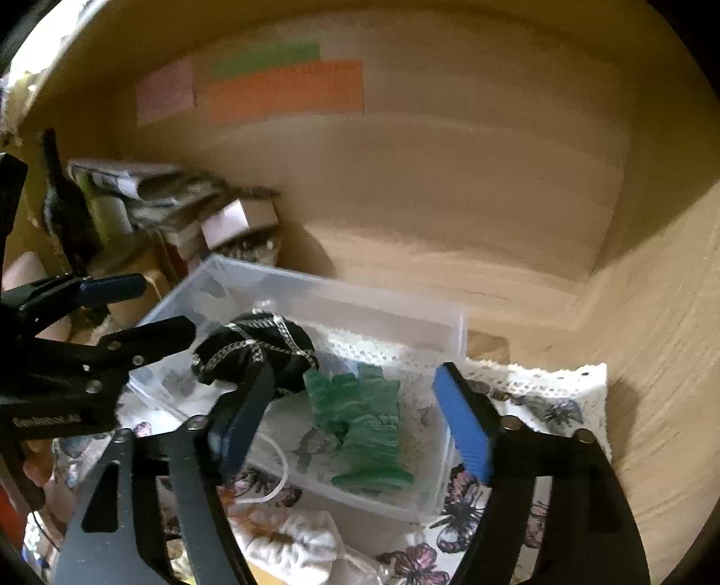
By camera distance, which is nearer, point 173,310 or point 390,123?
point 173,310

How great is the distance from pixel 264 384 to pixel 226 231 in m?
0.249

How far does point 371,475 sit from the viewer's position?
15.8 cm

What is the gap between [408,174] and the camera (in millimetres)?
273

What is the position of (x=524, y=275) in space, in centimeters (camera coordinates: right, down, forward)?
(21.3, -3.0, 30.0)

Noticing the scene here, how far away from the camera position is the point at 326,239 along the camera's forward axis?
35.0 centimetres

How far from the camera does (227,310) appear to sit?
0.287m

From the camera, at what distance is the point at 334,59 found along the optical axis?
0.680ft

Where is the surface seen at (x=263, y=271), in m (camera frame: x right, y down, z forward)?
(-0.082, -0.025, 0.245)

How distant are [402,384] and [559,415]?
0.162m

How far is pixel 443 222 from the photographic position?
29.5 centimetres

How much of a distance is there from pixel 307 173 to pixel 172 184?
17.9cm

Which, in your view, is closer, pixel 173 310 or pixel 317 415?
pixel 317 415

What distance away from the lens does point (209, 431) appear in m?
0.066

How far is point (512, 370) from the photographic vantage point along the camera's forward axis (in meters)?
0.239

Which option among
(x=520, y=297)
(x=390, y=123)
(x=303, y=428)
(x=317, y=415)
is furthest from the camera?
(x=520, y=297)

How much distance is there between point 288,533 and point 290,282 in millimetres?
199

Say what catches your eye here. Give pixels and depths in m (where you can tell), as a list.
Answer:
- green knitted cloth (364, 427): 0.172 m
- white drawstring bag (292, 540)
